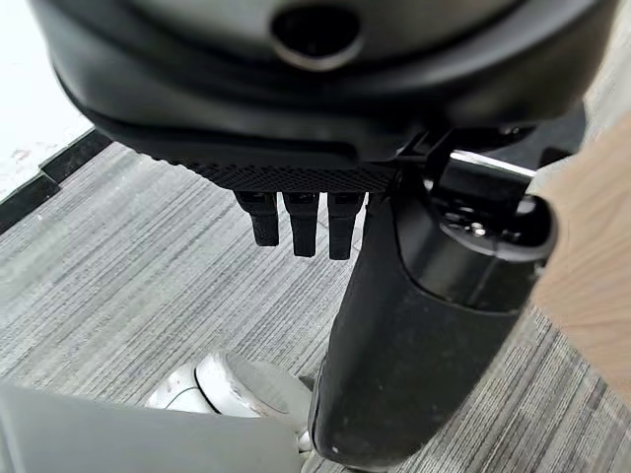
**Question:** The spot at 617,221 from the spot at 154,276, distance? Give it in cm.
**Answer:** 67.0

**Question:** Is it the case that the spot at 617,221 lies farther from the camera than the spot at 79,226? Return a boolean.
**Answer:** false

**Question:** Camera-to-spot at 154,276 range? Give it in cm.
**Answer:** 54.4

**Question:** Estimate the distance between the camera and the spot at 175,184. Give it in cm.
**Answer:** 61.9

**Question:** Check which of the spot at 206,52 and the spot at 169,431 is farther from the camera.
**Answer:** spot at 169,431

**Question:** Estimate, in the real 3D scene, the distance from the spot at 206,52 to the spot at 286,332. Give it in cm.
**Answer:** 49.3

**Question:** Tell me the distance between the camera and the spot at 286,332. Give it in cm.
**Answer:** 50.2

